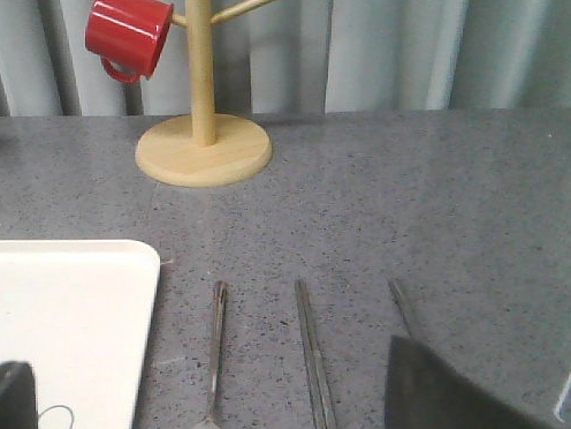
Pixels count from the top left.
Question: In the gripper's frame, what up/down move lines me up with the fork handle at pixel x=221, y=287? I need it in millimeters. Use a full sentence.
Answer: The up/down move of the end effector in its own frame that lines it up with the fork handle at pixel x=221, y=287 is 117 millimeters down.

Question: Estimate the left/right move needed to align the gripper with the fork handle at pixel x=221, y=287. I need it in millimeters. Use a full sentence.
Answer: With respect to the gripper tips, the lateral displacement of the fork handle at pixel x=221, y=287 is 9 millimeters to the right.

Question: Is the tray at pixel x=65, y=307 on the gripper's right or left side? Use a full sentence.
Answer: To bring the tool in line with the tray at pixel x=65, y=307, nudge it left.

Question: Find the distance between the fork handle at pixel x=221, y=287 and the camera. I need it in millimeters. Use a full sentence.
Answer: Looking through the camera, the fork handle at pixel x=221, y=287 is about 443 millimeters away.

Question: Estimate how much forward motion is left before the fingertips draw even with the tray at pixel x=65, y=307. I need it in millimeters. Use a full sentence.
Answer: The tray at pixel x=65, y=307 lies ahead of the gripper tips, along the gripper axis, by 290 millimeters.

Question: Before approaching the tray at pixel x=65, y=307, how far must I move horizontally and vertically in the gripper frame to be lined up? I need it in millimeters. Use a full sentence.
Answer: The sideways and vertical offset from the gripper's axis to the tray at pixel x=65, y=307 is 111 millimeters to the left and 127 millimeters down.

